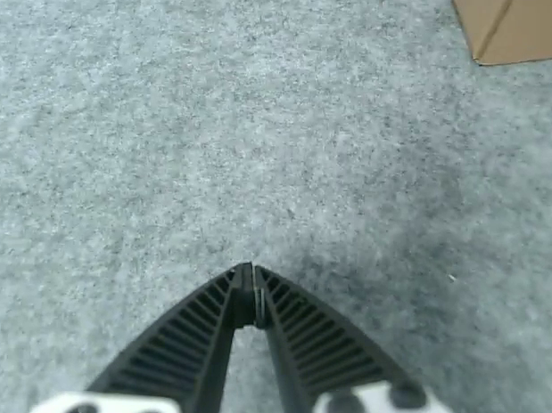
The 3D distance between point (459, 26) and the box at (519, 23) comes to 3.9 cm.
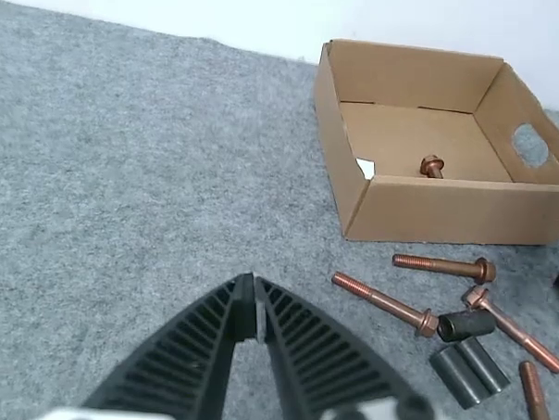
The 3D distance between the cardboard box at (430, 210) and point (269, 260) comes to 12.1 cm.
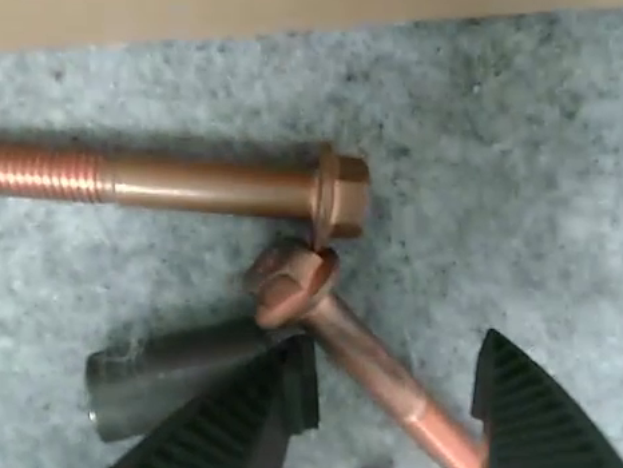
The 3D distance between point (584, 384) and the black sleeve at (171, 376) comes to 9.6 cm.
